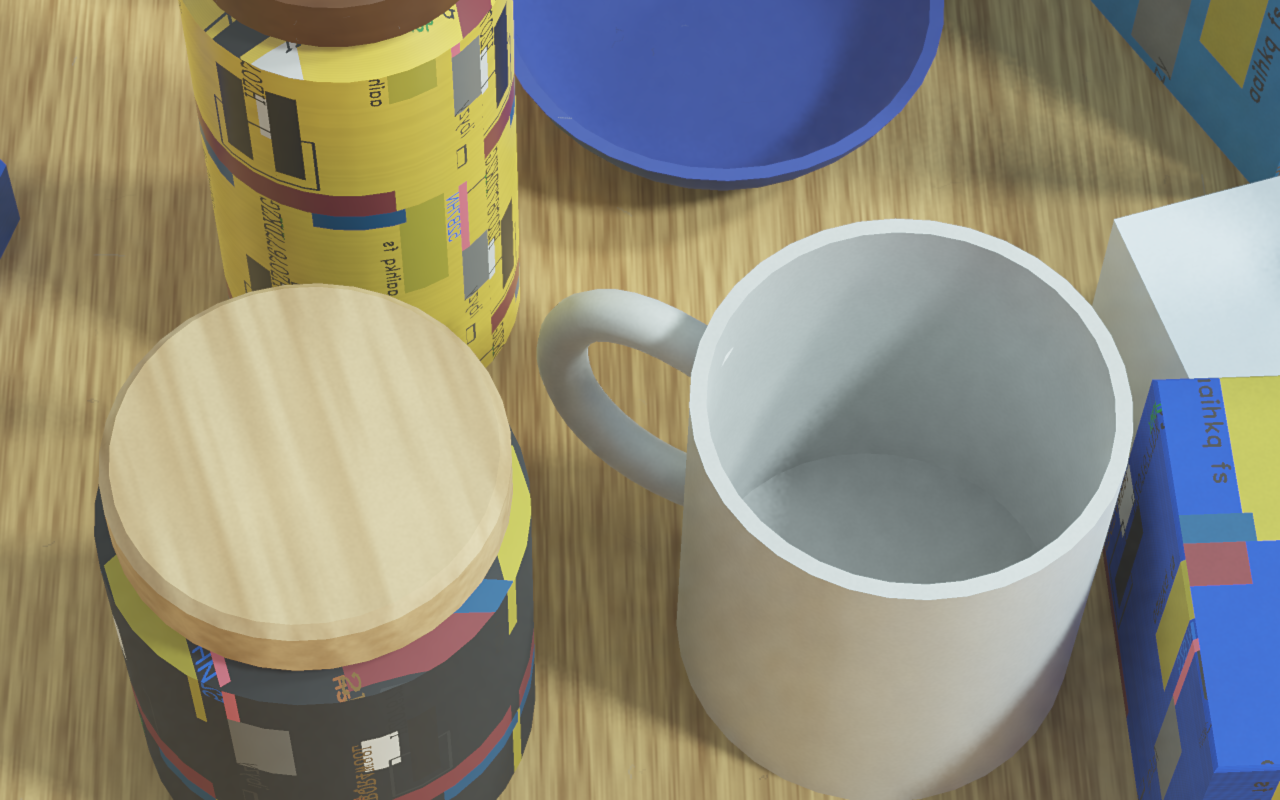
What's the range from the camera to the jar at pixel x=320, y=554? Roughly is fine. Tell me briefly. Maybe 54 centimetres.
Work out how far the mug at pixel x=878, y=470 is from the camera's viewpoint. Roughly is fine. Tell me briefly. Around 66 centimetres.
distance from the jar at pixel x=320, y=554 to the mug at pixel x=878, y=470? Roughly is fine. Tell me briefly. approx 16 centimetres
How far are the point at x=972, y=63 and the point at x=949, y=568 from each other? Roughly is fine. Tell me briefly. They're about 13 centimetres apart.
